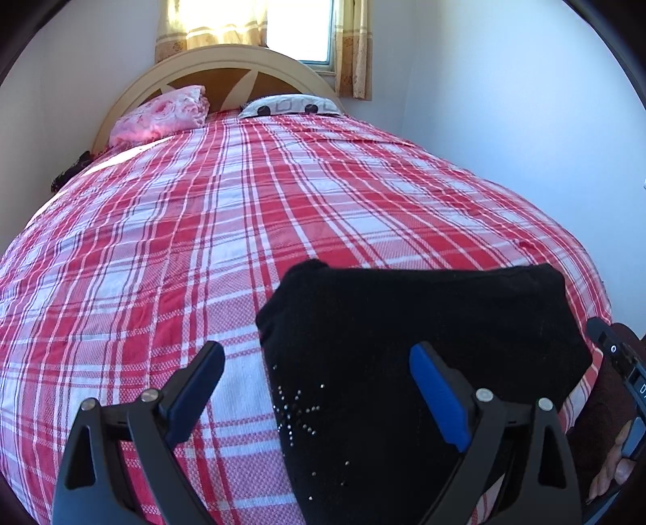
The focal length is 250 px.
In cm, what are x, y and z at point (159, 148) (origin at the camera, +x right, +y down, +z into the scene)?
(-58.8, -48.2, 70.5)

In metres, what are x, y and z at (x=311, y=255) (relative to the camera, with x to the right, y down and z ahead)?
(-0.004, -0.020, 0.237)

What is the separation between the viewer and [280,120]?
1010 millimetres

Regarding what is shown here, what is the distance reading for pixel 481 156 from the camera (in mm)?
1235

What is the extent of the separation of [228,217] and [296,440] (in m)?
0.29

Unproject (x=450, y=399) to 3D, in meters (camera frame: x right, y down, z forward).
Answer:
(0.047, 0.044, 0.070)

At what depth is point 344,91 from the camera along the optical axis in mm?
1411

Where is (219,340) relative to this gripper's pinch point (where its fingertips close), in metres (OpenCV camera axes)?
(-0.073, 0.015, 0.044)

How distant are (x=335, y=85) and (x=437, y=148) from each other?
2.950ft

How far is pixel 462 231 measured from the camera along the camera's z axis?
0.28m

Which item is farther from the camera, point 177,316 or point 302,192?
point 302,192

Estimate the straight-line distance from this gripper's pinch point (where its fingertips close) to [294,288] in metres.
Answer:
0.04

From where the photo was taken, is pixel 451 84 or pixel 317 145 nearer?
pixel 317 145

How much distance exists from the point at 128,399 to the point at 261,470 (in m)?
0.12

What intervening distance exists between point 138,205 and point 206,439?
40.7 centimetres

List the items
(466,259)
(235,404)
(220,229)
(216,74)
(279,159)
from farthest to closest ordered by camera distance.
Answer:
(216,74) → (279,159) → (220,229) → (466,259) → (235,404)

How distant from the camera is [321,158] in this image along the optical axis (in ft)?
1.78

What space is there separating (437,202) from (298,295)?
0.36 metres

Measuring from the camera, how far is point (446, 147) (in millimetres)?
1481

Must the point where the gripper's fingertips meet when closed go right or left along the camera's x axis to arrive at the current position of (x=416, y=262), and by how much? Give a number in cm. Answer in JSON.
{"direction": "right", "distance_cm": 9.8}

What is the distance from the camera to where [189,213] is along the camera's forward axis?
33.4cm

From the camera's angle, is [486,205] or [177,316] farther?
[486,205]

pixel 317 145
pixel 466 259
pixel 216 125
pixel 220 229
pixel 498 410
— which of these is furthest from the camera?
pixel 216 125

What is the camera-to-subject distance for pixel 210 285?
0.706 feet

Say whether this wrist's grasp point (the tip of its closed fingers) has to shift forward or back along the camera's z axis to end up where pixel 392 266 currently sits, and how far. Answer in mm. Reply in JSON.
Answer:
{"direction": "forward", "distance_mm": 92}

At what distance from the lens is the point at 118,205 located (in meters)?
0.35

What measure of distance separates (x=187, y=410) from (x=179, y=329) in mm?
134
